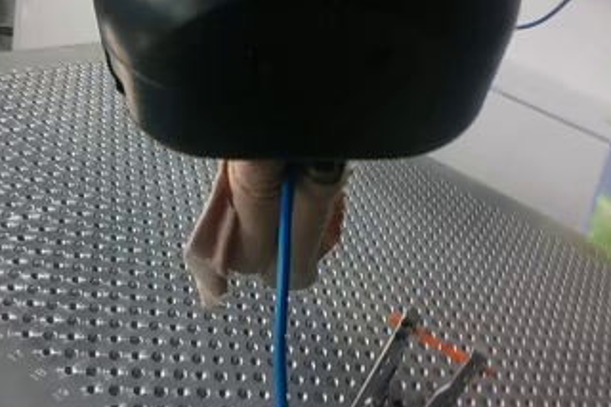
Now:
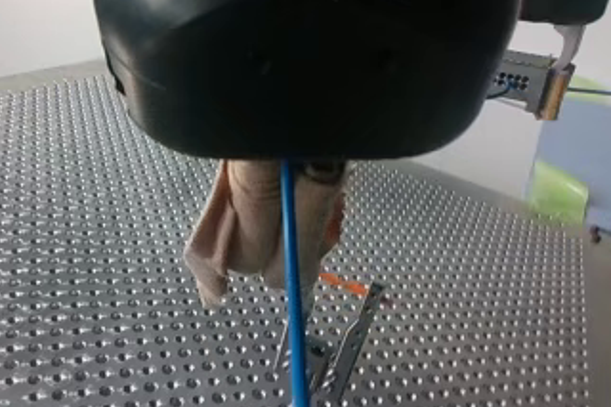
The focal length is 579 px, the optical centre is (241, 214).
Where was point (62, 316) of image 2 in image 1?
[120, 307]
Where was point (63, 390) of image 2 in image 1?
[120, 386]
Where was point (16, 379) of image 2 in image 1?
[75, 369]
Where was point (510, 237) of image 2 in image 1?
[567, 274]
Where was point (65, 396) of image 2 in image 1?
[121, 392]
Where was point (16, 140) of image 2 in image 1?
[83, 115]
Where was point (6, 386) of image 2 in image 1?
[64, 375]
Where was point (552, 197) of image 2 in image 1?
out of view
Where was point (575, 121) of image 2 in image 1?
out of view
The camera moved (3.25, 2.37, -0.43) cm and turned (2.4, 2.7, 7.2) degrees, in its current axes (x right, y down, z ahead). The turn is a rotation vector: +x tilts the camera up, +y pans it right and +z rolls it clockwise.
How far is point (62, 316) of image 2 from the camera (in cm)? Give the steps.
Match in image 1: (120, 307)
Lens distortion: small
Without the rotation = (120, 307) rotated by (-2.4, -2.7, -7.2) degrees = (105, 350)
Shift in x = 105 - 62 = 43 px
Pixels from centre = 105 - 241 = -136 px
Depth = (focal length * move right - pixels from centre * move ahead) / shift = (579 * 3.25 - (-136) * (-0.43)) / 43 = (1881.75 - 58.48) / 43 = 1823.27 / 43 = 42.4 cm
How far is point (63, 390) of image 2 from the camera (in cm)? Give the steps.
Match in image 1: (120, 386)
Lens distortion: small
Without the rotation = (120, 386) rotated by (-2.4, -2.7, -7.2) degrees = (114, 431)
Shift in x = 114 - 63 = 51 px
Pixels from centre = 114 - 241 = -127 px
Depth = (focal length * move right - pixels from centre * move ahead) / shift = (579 * 3.25 - (-127) * (-0.43)) / 51 = (1881.75 - 54.61) / 51 = 1827.14 / 51 = 35.8 cm
